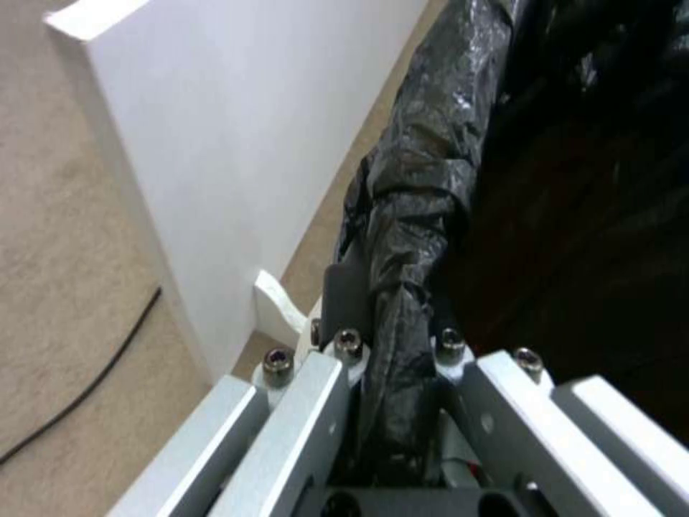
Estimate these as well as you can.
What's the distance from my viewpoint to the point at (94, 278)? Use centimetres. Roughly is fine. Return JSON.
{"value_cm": 59}
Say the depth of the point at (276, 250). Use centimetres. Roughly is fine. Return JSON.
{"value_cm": 54}
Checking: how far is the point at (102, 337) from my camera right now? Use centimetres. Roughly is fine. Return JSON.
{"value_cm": 55}
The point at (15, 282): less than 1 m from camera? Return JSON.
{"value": true}
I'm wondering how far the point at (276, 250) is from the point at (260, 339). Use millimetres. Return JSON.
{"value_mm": 116}
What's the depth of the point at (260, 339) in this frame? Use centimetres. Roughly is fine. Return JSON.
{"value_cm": 57}
